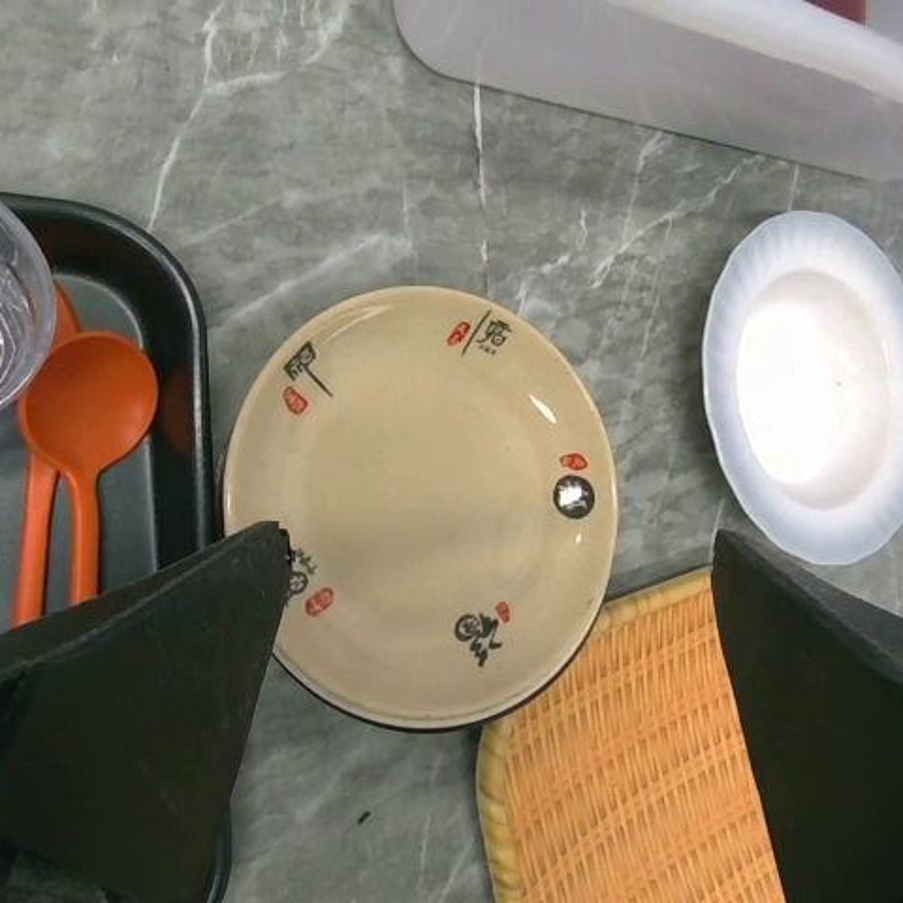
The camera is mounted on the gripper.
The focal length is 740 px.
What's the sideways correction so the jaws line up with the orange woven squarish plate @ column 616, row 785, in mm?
Right by 45 millimetres.
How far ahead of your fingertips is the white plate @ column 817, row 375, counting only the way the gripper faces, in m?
0.221 metres.
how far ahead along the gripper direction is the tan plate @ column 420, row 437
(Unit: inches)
3.9 inches.
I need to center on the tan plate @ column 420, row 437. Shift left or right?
Left.
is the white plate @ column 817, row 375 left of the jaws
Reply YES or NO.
NO.
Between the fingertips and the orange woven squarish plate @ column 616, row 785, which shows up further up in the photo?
The fingertips.
